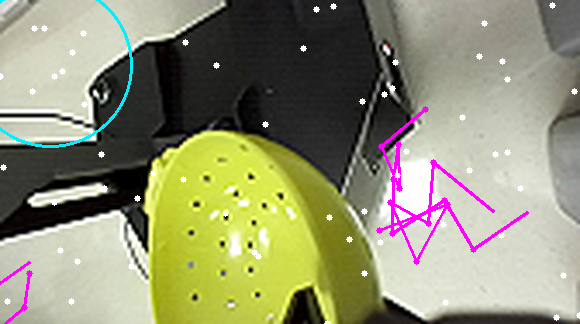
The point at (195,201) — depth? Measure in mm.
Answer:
About 180 mm.
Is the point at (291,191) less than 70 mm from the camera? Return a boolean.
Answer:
False
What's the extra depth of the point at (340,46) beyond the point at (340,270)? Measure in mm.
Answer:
About 326 mm.
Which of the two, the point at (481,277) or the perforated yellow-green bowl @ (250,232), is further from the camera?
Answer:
The point at (481,277).
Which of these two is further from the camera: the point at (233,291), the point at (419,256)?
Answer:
The point at (419,256).
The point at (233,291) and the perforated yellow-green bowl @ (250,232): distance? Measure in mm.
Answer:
About 34 mm.
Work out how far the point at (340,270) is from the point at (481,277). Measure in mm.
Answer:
About 684 mm.
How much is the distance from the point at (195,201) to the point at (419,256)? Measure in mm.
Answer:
About 651 mm.
